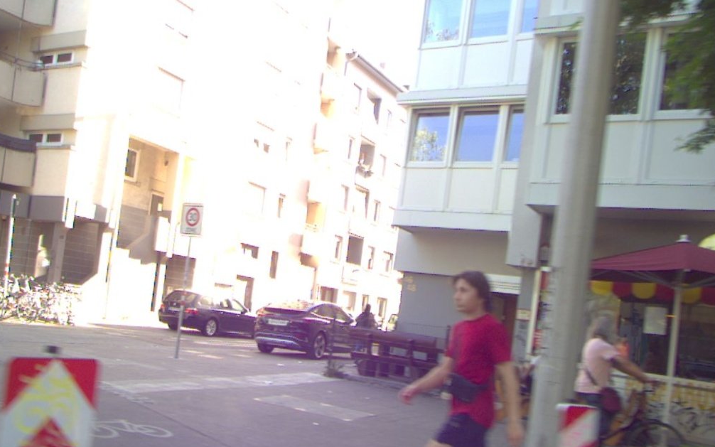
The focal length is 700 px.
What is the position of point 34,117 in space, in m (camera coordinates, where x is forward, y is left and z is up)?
(23.64, 11.20, 3.56)

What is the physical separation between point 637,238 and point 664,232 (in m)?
0.41

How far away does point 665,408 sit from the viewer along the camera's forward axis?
11591mm

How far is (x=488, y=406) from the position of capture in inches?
166

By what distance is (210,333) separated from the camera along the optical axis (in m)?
23.1

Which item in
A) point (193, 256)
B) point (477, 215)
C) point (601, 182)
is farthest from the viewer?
point (193, 256)

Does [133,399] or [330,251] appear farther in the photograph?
[330,251]

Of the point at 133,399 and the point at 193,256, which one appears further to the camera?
the point at 193,256

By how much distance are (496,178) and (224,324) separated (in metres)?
11.9

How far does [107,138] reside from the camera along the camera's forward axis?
78.5 feet

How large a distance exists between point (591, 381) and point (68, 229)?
18780 millimetres

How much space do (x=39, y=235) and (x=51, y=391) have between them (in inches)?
668

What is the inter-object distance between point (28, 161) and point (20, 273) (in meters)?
3.67

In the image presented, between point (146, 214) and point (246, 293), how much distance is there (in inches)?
260

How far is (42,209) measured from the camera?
22.7 m

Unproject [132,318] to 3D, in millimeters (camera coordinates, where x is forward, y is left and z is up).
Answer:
(25407, 8482, -3383)

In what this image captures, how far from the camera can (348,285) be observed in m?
41.0

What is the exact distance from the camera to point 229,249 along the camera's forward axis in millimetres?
30762

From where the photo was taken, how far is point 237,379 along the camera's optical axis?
11997 mm

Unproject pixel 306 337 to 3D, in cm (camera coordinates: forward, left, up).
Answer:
(1828, 136, -290)

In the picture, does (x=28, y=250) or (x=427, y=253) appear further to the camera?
(x=28, y=250)

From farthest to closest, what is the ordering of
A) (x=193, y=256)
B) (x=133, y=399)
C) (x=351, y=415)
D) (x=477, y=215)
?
(x=193, y=256) → (x=477, y=215) → (x=351, y=415) → (x=133, y=399)

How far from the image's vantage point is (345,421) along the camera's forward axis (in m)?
9.05
